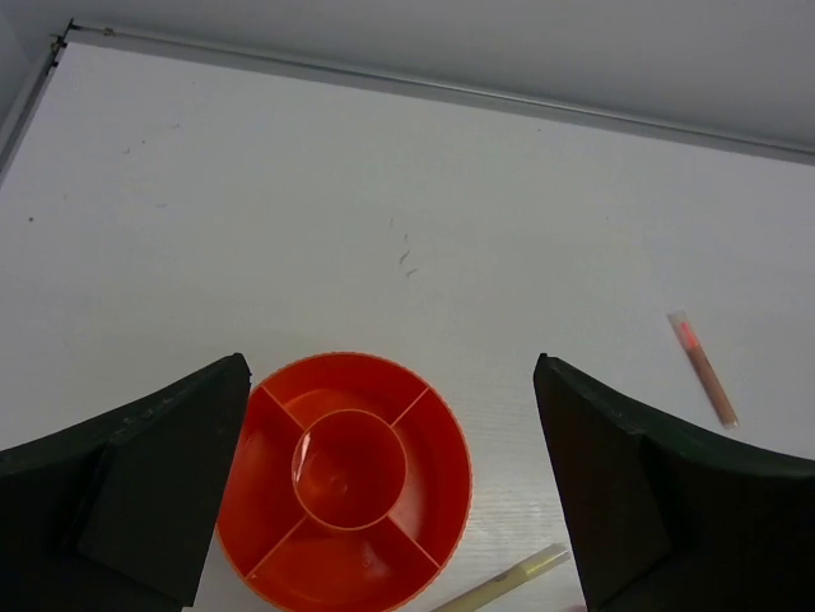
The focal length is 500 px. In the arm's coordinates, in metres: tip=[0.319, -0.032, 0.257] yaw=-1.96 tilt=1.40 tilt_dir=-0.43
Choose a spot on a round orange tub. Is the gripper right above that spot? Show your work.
Round orange tub: at (347, 504)
Where the gripper would land: (336, 496)
Offset right in the picture ≈ 0.007 m
Offset up in the picture ≈ -0.005 m
Picture right, in the arm's axes = (cos(yaw), sin(yaw)) = (cos(-1.96), sin(-1.96)) = (-0.379, -0.925)
Picture up, in the arm's axes = (-sin(yaw), cos(yaw)) = (0.925, -0.379)
Move = offset right × picture right + offset up × picture up = 0.007 × (-0.379, -0.925) + (-0.005) × (0.925, -0.379) = (-0.007, -0.005) m
Goal = tip + move = (0.319, -0.032) + (-0.007, -0.005) = (0.312, -0.037) m
Distance to move = √((-0.007)² + (-0.005)²) = 0.009 m
Lined up (within 0.02 m)? 0.009 < 0.02, so yes
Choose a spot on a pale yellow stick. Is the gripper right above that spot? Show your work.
Pale yellow stick: at (553, 555)
Where the gripper would land: (336, 496)
Offset right in the picture ≈ 0.166 m
Offset up in the picture ≈ -0.033 m
Picture right, in the arm's axes = (cos(yaw), sin(yaw)) = (cos(-1.96), sin(-1.96)) = (-0.379, -0.925)
Picture up, in the arm's axes = (-sin(yaw), cos(yaw)) = (0.925, -0.379)
Move = offset right × picture right + offset up × picture up = 0.166 × (-0.379, -0.925) + (-0.033) × (0.925, -0.379) = (-0.093, -0.141) m
Goal = tip + move = (0.319, -0.032) + (-0.093, -0.141) = (0.226, -0.173) m
Distance to move = √((-0.093)² + (-0.141)²) = 0.169 m
Lined up (within 0.02 m)? 0.169 ≥ 0.02, so no
